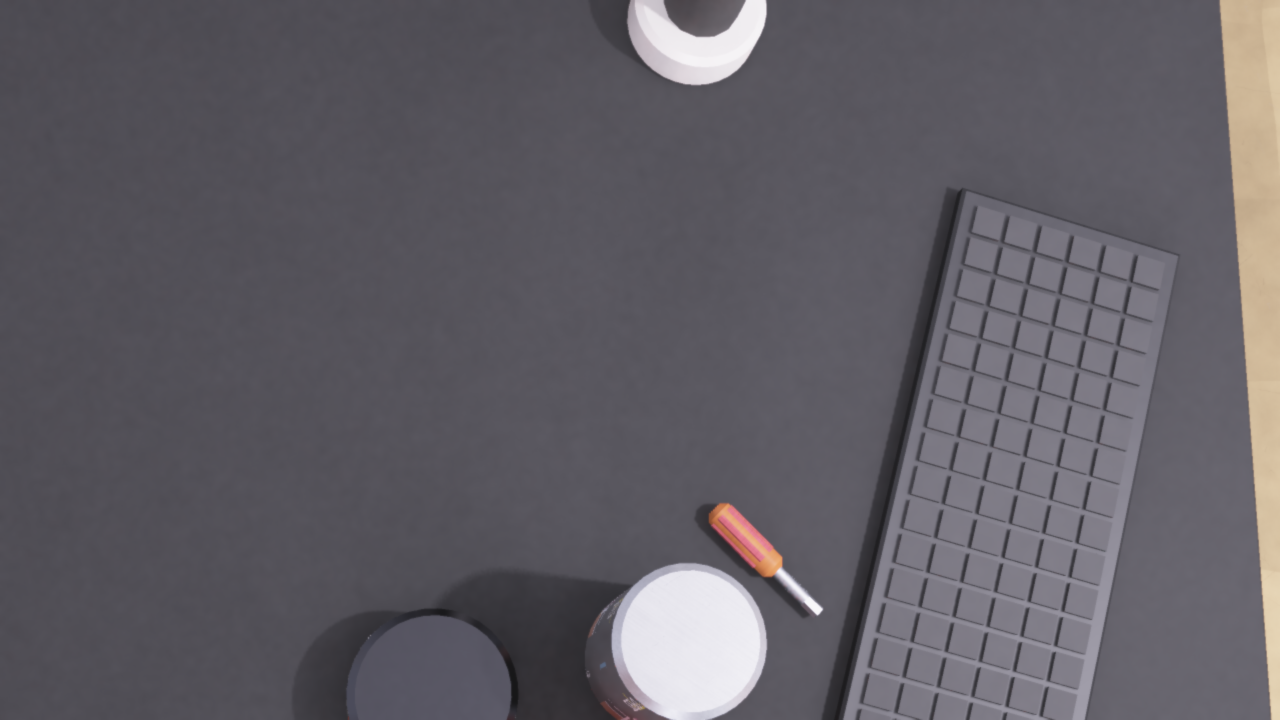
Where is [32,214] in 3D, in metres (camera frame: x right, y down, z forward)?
(-0.317, -0.076, 1.054)

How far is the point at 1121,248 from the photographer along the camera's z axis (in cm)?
112.7

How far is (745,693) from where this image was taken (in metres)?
0.946

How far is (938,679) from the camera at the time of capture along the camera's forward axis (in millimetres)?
1057

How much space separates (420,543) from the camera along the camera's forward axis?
41.18 inches

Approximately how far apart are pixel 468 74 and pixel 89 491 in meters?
0.302

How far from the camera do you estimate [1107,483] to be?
3.593ft

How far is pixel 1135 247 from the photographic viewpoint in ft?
3.704

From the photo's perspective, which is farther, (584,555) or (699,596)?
(584,555)

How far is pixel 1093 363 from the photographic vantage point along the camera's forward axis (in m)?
1.106

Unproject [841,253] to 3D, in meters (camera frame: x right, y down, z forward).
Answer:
(0.112, -0.059, 1.117)

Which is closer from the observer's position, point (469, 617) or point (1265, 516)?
point (469, 617)

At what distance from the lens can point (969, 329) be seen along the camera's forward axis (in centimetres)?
110.0

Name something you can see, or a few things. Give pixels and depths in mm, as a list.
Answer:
- keyboard (1011,472): 1085 mm

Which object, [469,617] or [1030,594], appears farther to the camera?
[1030,594]

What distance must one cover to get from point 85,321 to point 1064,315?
1.722ft

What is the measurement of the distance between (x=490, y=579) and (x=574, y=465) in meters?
0.075

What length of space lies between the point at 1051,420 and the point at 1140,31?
9.75 inches
